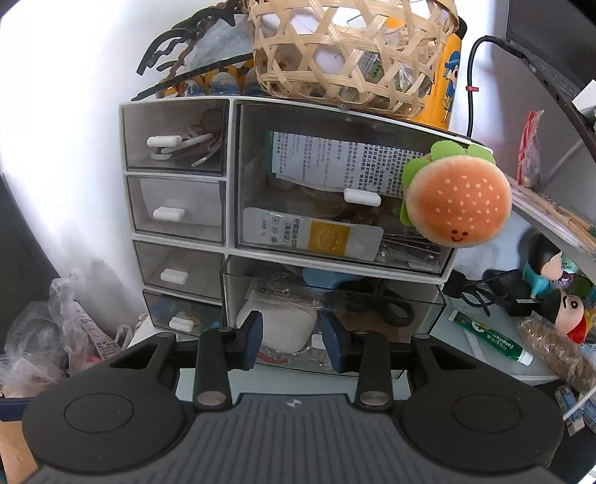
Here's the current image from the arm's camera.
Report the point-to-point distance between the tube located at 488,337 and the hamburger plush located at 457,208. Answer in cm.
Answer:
Best guess: 21.2 centimeters.
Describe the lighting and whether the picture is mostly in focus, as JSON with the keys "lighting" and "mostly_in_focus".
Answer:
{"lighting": "bright on the wall at left", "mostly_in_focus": true}
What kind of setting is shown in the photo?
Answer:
A cluttered desk by a white wall
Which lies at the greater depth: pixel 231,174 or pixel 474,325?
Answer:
Pixel 474,325 is deeper.
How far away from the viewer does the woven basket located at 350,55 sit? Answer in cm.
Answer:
The woven basket located at 350,55 sits about 9.1 centimeters away.
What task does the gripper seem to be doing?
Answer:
Opening or closing a drawer, or reaching into it
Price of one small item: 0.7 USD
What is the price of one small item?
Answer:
0.7 USD
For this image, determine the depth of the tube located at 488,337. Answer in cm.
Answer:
The tube located at 488,337 sits about 23.3 centimeters away.
